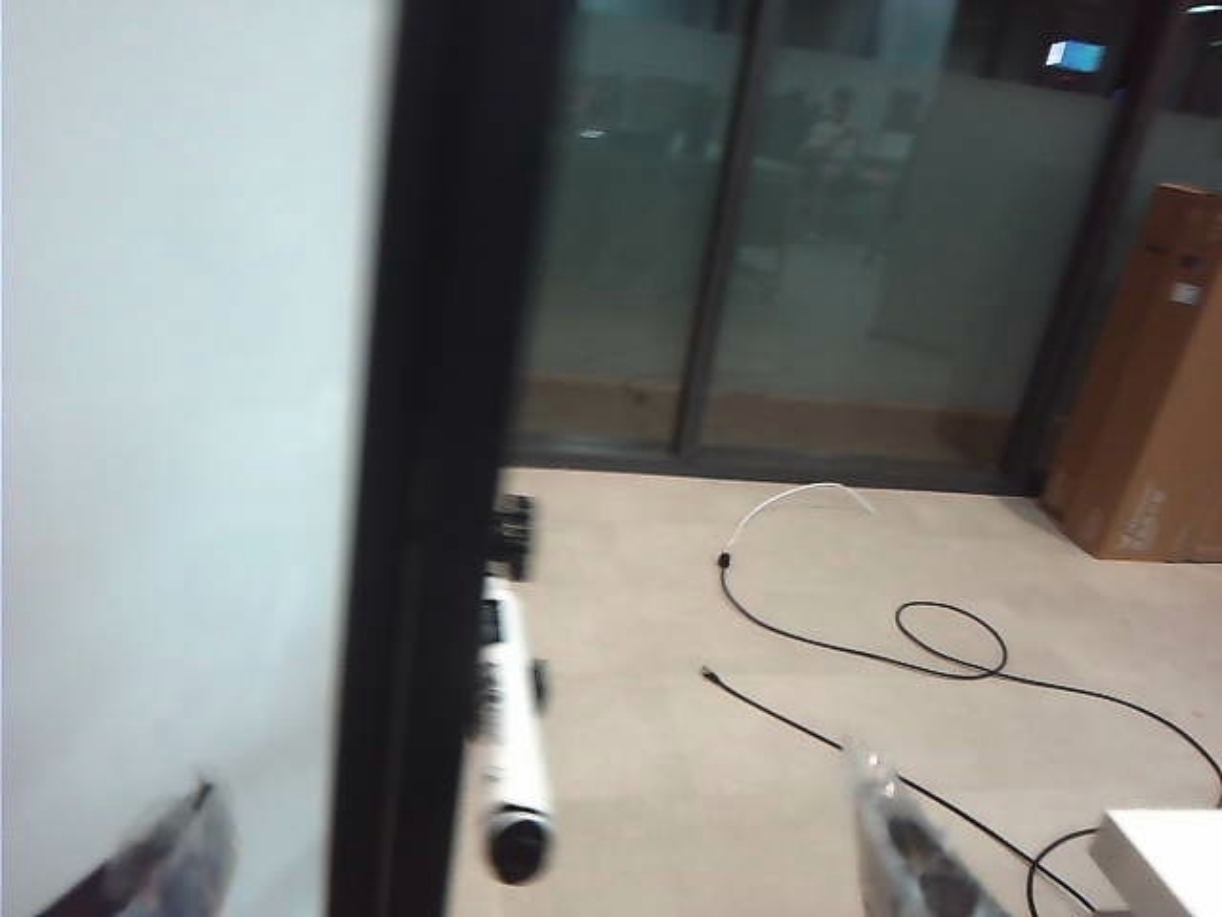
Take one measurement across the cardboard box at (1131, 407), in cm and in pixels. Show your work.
Real size ~ 89.9 cm
Endpoints: (1131, 249), (1131, 558)
Apparent size = 558 - 249 = 309 px
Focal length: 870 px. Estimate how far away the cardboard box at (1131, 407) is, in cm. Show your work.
Distance from the camera = focal length * real size / apparent size = 870 * 89.9 / 309 = 253.1 cm
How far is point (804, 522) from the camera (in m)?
2.455
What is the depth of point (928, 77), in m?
2.264
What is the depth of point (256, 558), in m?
0.216
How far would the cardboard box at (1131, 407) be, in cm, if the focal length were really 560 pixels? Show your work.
Distance from the camera = focal length * real size / apparent size = 560 * 89.9 / 309 = 162.9 cm
